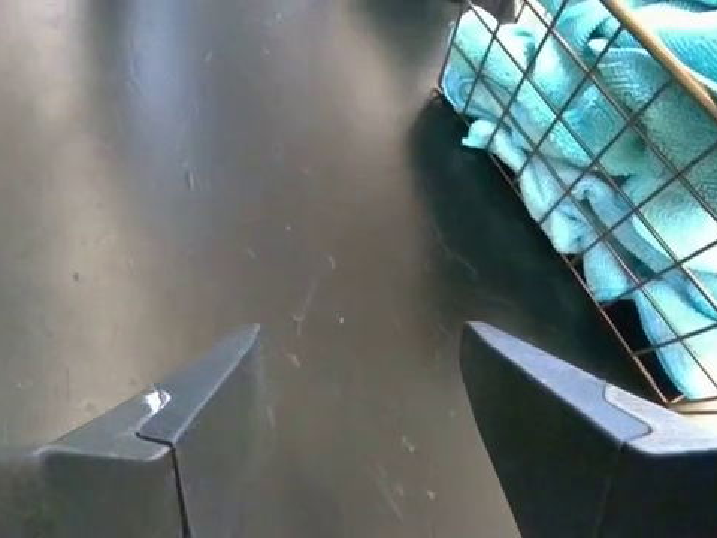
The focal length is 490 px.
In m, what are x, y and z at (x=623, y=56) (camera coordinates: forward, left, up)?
(0.200, -0.106, 0.085)

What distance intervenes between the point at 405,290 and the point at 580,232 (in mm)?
103

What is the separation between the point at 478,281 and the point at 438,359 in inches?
2.06

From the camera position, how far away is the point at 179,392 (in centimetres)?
7.0

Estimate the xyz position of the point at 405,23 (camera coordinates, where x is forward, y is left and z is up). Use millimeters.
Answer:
(357, -34, 180)

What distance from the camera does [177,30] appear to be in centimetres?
29.5

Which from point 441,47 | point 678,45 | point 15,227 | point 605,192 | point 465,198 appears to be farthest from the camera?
point 441,47

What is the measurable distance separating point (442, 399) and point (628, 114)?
14.4 cm

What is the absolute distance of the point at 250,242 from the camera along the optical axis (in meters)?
0.236

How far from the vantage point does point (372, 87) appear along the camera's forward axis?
0.313 meters

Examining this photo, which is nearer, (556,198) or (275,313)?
(275,313)

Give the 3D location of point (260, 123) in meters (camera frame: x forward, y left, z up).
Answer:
(0.275, 0.056, 0.083)

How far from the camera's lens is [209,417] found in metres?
0.068

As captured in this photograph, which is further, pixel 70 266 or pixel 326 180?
pixel 326 180

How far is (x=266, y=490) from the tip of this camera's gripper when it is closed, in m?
0.110

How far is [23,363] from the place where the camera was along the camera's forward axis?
0.183 meters

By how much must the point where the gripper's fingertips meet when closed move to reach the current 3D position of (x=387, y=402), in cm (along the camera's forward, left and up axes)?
(10.8, -0.9, -4.1)

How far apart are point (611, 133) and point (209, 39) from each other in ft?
0.771

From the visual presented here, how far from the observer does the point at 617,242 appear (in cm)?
24.7

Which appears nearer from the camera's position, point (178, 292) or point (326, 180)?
point (178, 292)

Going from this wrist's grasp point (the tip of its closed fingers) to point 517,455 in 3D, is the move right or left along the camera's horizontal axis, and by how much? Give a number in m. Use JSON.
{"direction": "right", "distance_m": 0.023}

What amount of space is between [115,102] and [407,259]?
17.9cm

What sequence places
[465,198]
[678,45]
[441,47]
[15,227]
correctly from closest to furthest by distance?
[678,45], [15,227], [465,198], [441,47]

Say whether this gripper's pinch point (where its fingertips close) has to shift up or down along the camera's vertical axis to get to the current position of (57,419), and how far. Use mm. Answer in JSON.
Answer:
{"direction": "down", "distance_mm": 39}

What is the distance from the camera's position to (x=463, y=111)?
307mm

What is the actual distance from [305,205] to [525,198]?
0.127 metres

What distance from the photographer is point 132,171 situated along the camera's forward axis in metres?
0.238
